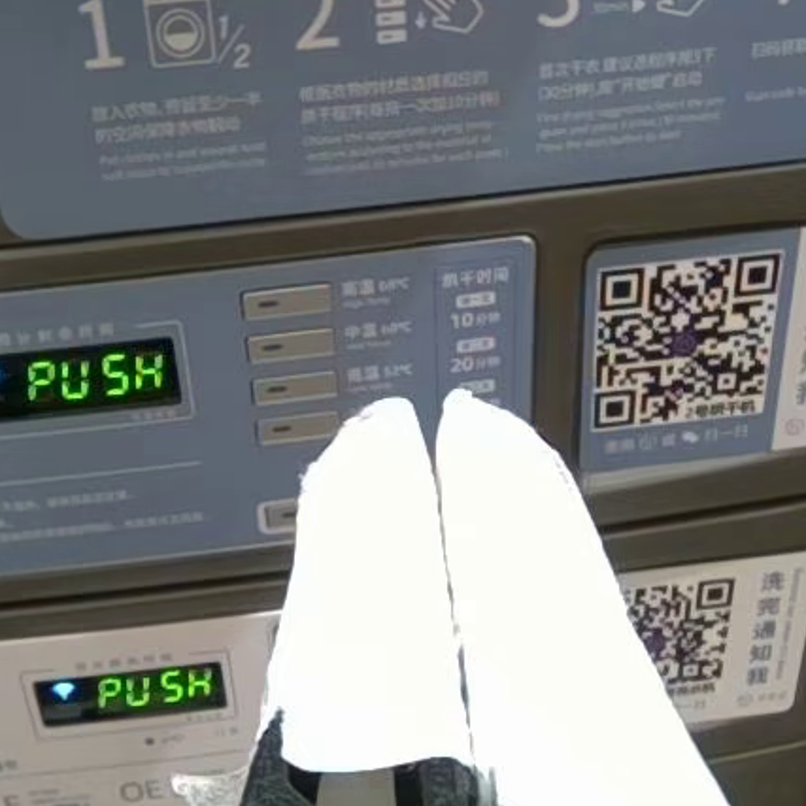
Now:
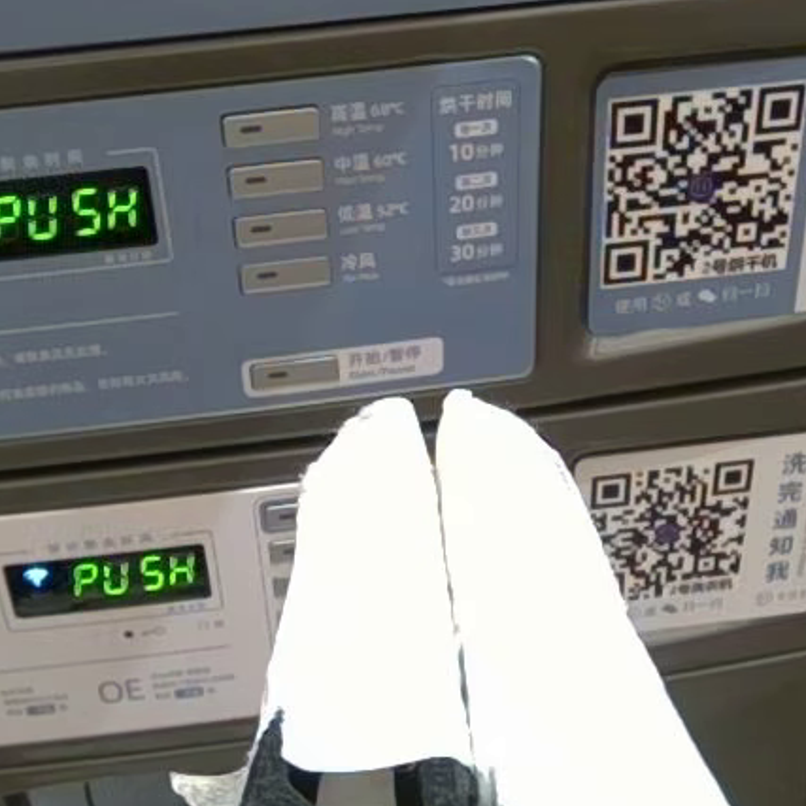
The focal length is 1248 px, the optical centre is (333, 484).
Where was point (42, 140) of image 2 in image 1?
[76, 315]
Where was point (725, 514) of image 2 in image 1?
[708, 626]
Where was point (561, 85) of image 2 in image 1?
[554, 260]
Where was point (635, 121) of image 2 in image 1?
[622, 287]
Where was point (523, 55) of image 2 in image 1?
[519, 235]
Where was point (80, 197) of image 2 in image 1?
[109, 362]
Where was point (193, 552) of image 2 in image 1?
[210, 668]
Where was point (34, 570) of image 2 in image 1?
[62, 685]
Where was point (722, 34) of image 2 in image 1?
[702, 213]
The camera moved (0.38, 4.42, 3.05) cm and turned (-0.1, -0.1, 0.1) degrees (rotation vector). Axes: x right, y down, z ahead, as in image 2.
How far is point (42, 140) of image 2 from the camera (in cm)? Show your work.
Match in image 1: (76, 315)
Lens distortion: small
With the camera's turn undone = (76, 315) rotated by (0.1, 0.1, -0.1) degrees = (78, 313)
Shift in y = 313 - 140 = 173 px
Pixels from centre = 313 - 484 = -171 px
Depth = (focal length × move down - pixels from centre × move ahead) / shift = (1248 × 4.42 - (-171) × 3.05) / 173 = (5516.16 - (-521.55)) / 173 = 6037.71 / 173 = 34.9 cm
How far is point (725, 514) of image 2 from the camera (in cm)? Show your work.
Match in image 1: (708, 626)
Lens distortion: small
With the camera's turn undone = (708, 626) rotated by (0.1, 0.1, -0.1) degrees = (711, 623)
Shift in y = 623 - 514 = 109 px
Pixels from centre = 623 - 484 = 139 px
Depth = (focal length × move down - pixels from centre × move ahead) / shift = (1248 × 4.42 - 139 × 3.05) / 109 = (5516.16 - 423.95) / 109 = 5092.21 / 109 = 46.7 cm
